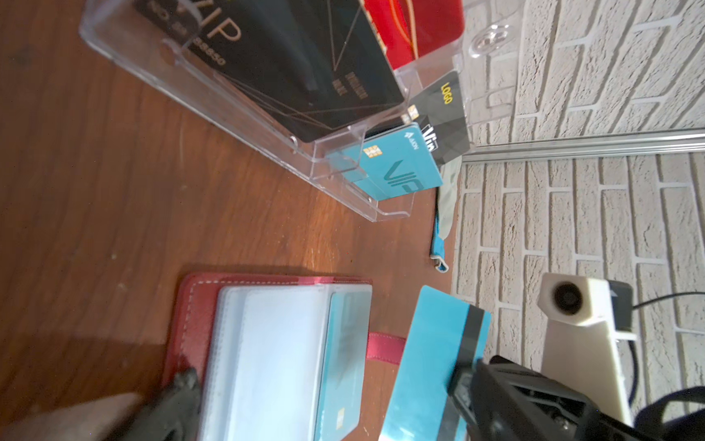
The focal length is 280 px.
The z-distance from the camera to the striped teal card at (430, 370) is 16.6 centimeters.
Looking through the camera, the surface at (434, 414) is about 16.2 centimeters away.
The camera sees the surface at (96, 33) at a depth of 6.7 centimeters.
